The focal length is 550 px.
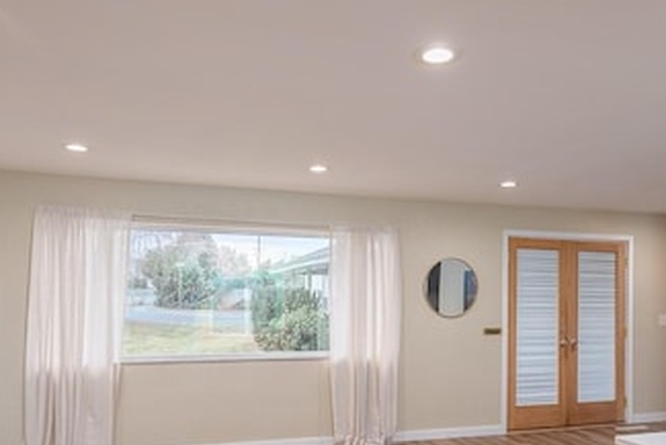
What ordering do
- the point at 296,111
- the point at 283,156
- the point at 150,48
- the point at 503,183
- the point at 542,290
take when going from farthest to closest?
the point at 542,290, the point at 503,183, the point at 283,156, the point at 296,111, the point at 150,48

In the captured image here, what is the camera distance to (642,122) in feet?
9.98

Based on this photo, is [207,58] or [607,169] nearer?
[207,58]

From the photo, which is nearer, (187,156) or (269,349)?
(187,156)

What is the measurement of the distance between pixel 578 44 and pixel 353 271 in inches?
130

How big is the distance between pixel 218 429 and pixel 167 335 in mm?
944

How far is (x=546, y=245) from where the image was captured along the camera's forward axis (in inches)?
231

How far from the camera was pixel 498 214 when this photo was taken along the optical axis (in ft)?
18.9

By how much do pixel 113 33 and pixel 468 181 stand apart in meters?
3.12

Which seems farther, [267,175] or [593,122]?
[267,175]

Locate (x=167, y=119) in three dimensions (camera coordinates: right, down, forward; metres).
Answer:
(-0.90, -0.54, 3.23)

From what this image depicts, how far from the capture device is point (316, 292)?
17.2 ft

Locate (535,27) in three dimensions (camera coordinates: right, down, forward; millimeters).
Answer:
(729, -677, 2038)

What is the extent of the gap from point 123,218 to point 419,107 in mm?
2885

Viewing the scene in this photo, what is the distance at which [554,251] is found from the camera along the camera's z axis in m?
5.89

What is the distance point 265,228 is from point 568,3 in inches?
143

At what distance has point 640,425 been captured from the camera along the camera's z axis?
5648mm

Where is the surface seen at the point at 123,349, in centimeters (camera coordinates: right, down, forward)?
(-176, 110, 472)

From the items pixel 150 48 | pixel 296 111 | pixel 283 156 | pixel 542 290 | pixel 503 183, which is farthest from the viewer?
pixel 542 290

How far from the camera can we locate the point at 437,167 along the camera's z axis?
4148mm

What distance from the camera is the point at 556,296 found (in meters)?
5.82

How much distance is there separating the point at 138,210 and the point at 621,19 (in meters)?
3.95

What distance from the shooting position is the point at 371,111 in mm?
2988
